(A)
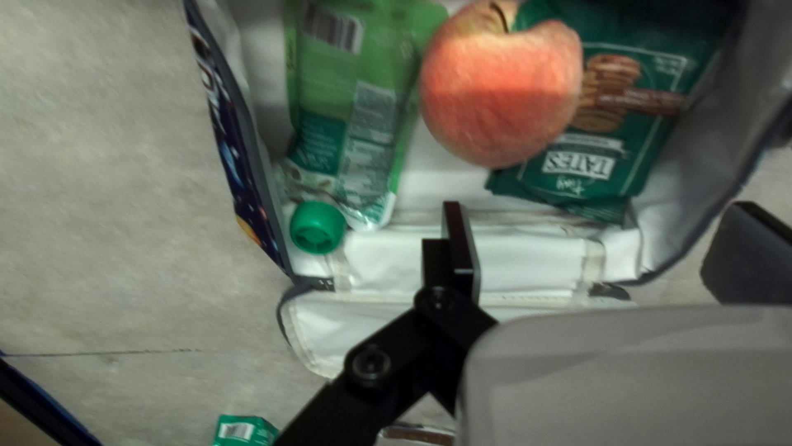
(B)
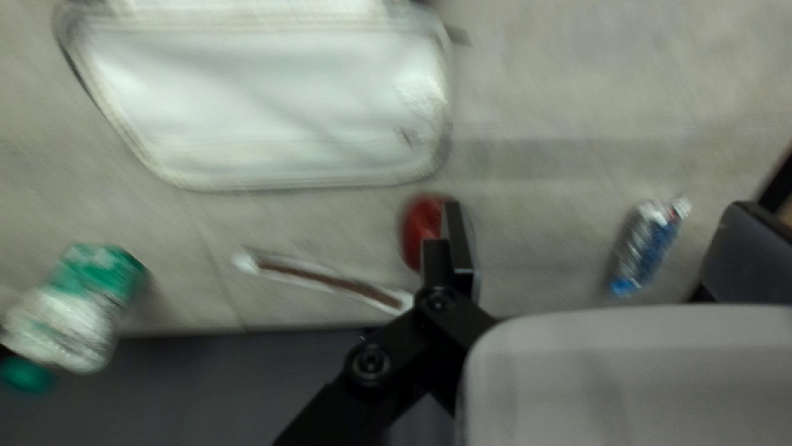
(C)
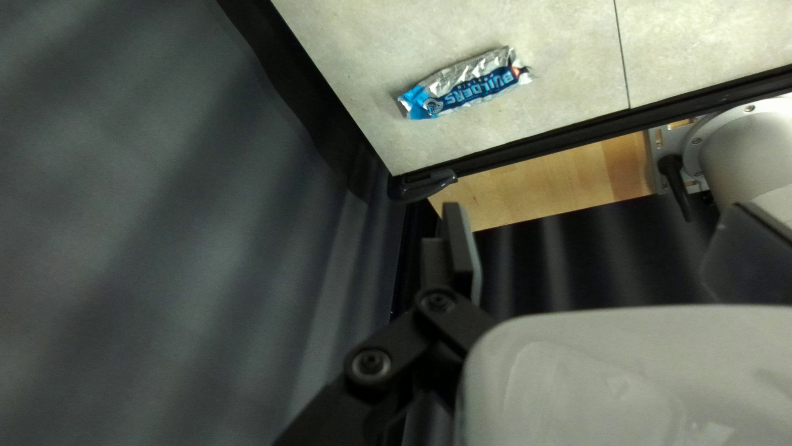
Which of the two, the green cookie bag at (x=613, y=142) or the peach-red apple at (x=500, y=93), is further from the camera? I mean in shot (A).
The green cookie bag
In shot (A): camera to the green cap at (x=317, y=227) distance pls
24 centimeters
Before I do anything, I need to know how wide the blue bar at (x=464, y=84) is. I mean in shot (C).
5 centimeters
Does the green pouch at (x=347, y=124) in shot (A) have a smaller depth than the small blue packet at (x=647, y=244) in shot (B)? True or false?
True
